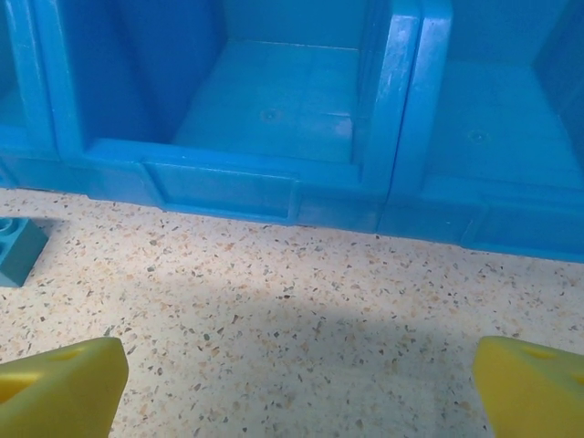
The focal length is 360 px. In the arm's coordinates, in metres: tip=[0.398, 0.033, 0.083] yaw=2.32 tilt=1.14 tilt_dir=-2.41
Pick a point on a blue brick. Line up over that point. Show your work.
Blue brick: at (23, 241)
Spot straight below the gripper: (294, 414)
Gap right in the image ≈ -0.141 m
Gap up in the image ≈ 0.078 m
Image right, in the arm's axes = (cos(yaw), sin(yaw)) = (cos(2.32), sin(2.32)) = (-0.681, 0.732)
Image up, in the arm's axes = (-sin(yaw), cos(yaw)) = (-0.732, -0.681)
Move = gap right × image right + gap up × image up = -0.141 × (-0.681, 0.732) + 0.078 × (-0.732, -0.681) = (0.039, -0.156) m
Goal = tip + move = (0.398, 0.033) + (0.039, -0.156) = (0.437, -0.123) m
Distance to move = √(0.039² + (-0.156)²) = 0.161 m
Already lined up (within 0.02 m)? 0.161 ≥ 0.02, so no
